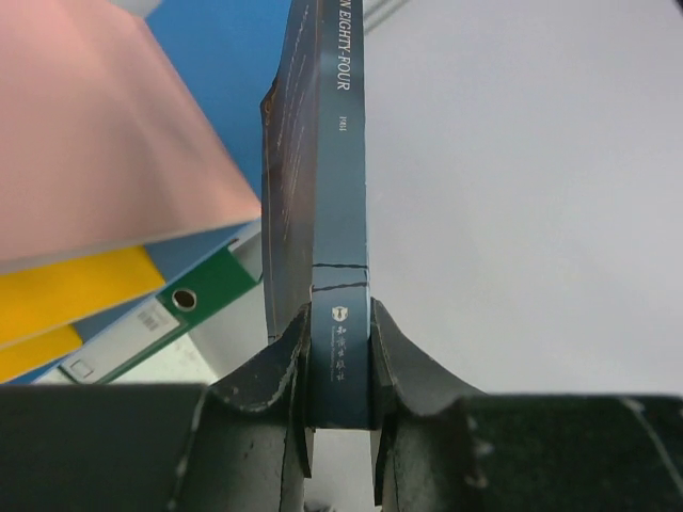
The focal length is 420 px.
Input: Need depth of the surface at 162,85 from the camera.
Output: 13 inches
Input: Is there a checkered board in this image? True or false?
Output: False
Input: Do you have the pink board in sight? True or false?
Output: True
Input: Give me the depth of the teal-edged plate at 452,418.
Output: Not in this picture
